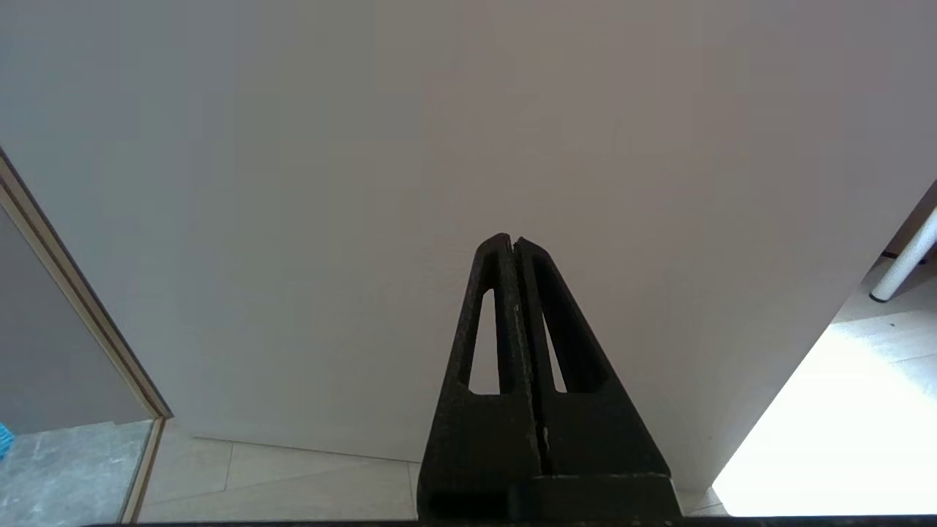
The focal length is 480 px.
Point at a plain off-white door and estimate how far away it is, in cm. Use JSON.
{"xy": [468, 147], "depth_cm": 45.8}
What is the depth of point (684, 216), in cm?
48.2
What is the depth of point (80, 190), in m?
0.533
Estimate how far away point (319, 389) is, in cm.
75.5
